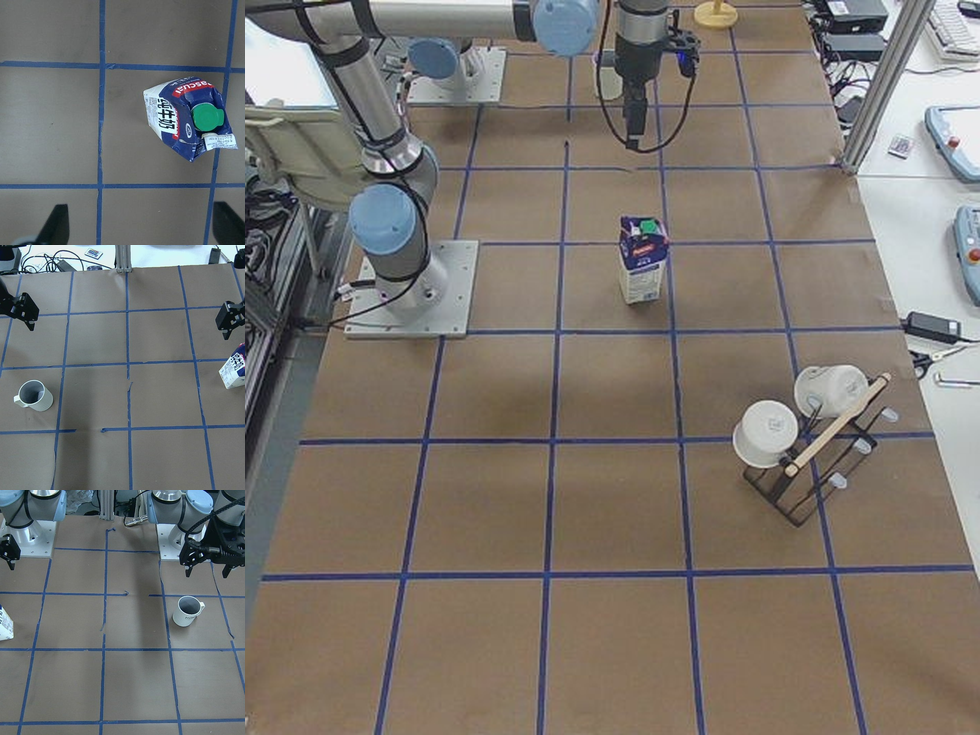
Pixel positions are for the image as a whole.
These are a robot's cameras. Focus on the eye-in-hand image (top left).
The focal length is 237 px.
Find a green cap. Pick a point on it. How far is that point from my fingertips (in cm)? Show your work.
Where the fingertips would meet: pixel (139, 208), depth ≈ 16.0 cm
Green cap: pixel (207, 117), depth ≈ 26.5 cm
Forward = object depth − fingertip depth = 26.5 − 16.0 = 10.5 cm
Right of the fingertips ≈ 8.4 cm
Down from the fingertips ≈ -6.4 cm
Total distance = √(forward² + right² + down²) = √(10.5² + 8.4² + (-6.4)²) = 14.9 cm
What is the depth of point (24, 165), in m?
0.459
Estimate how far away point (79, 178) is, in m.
0.471
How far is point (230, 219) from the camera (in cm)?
12.2
